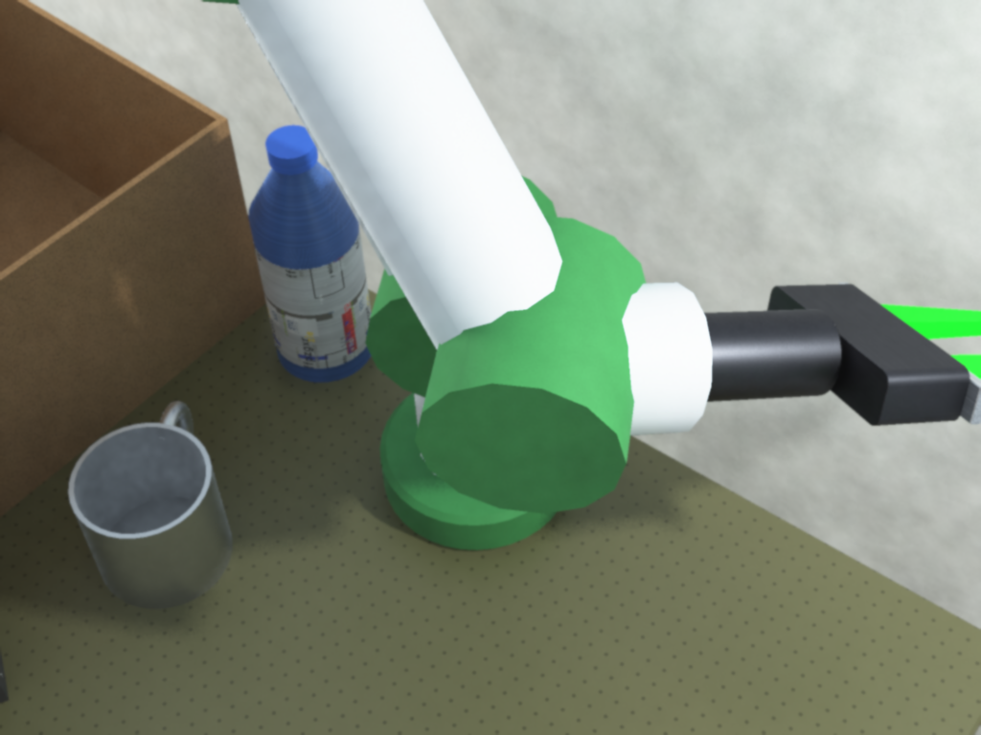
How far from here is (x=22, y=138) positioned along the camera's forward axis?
1158mm

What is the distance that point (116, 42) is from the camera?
1474 millimetres

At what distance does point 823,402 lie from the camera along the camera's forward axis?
115.3cm

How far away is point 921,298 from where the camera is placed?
101.6cm

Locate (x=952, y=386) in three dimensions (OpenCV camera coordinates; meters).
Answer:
(0.212, 0.009, 0.684)

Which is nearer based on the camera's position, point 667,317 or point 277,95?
point 667,317

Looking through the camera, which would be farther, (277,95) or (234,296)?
(277,95)

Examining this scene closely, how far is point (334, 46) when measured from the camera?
611mm

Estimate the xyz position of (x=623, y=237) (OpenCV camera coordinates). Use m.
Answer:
(0.105, -0.103, 1.175)

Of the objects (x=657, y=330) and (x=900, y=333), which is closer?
(x=657, y=330)

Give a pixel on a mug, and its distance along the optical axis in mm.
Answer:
(149, 498), 942 mm

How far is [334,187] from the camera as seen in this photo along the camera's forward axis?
0.914 m

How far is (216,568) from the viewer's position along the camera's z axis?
0.902 meters

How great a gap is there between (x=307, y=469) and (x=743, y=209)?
1.199ft

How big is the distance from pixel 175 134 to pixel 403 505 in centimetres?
29.1

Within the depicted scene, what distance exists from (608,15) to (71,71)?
0.372m

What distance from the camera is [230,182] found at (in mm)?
959

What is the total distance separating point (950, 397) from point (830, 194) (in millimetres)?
346
